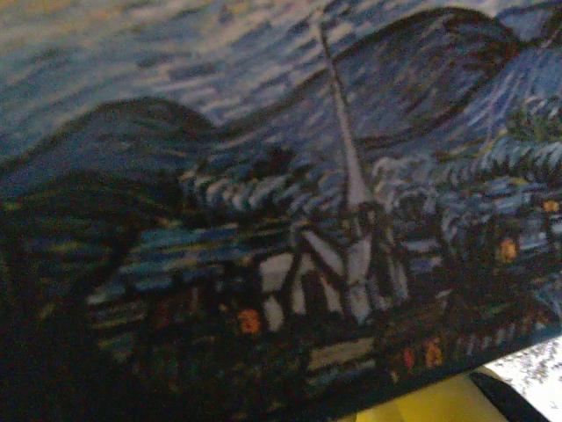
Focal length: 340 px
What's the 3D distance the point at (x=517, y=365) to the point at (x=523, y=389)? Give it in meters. 0.013 m.
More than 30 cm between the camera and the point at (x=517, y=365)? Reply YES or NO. NO.
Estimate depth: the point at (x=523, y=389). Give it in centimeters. 15.2 cm.
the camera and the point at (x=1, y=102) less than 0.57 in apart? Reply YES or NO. NO.
